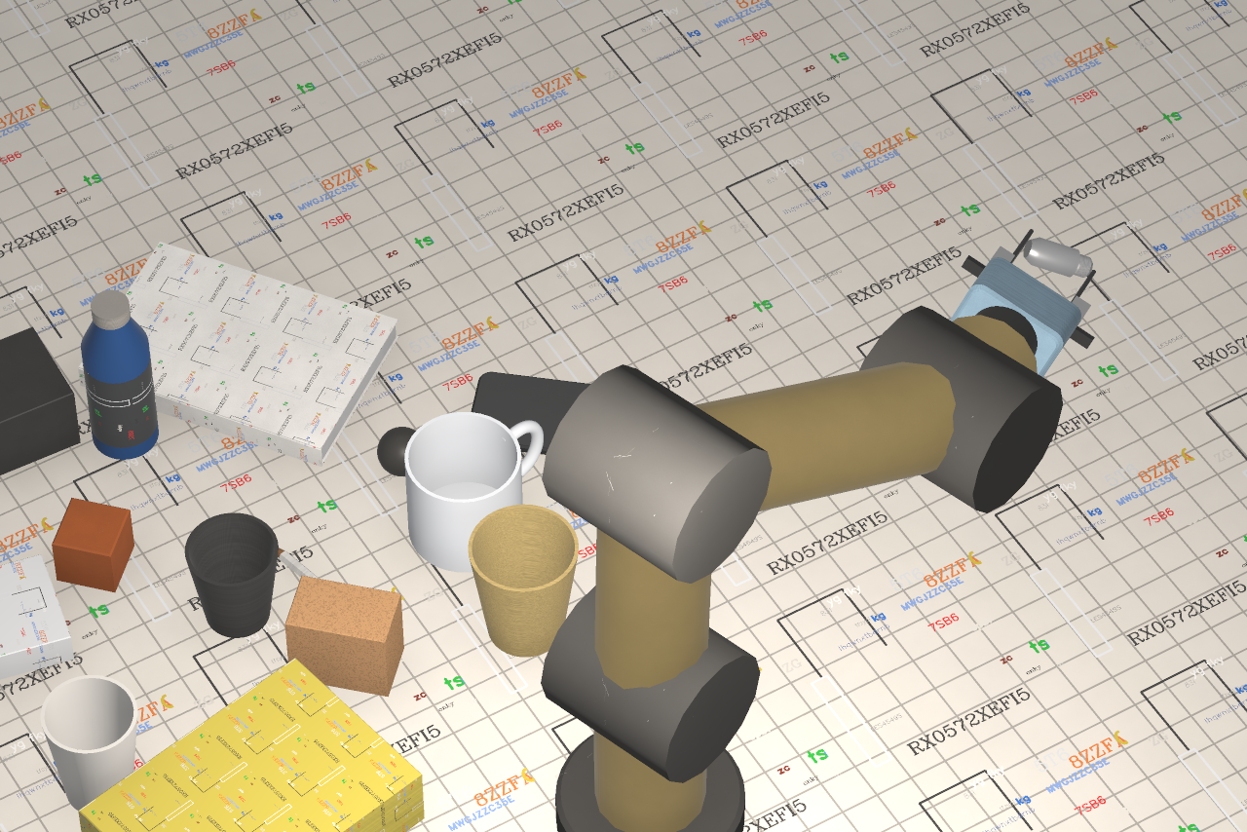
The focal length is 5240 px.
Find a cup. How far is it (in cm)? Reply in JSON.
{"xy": [523, 576], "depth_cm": 407.7}
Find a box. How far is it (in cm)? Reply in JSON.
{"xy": [346, 634], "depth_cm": 398.6}
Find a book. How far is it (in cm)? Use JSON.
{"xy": [255, 352], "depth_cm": 422.8}
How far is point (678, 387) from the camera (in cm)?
423.2
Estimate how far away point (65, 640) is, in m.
4.04
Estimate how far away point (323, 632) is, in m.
3.99
